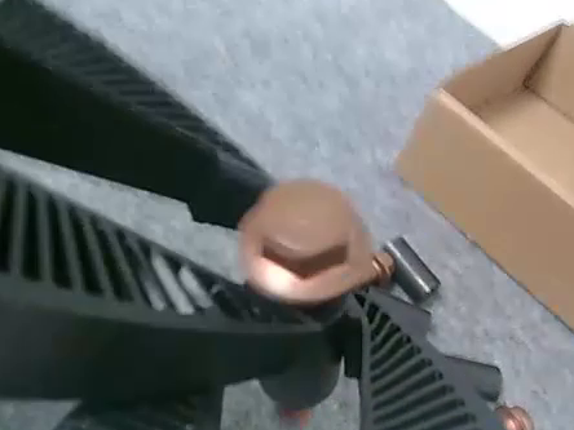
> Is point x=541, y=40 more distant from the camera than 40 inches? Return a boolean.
false
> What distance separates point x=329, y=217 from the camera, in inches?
3.8 inches
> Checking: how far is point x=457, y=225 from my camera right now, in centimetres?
35.4 centimetres
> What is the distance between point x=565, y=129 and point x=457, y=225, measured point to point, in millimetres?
169 millimetres
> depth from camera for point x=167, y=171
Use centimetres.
12.1 centimetres
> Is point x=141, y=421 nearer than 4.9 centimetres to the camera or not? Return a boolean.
false
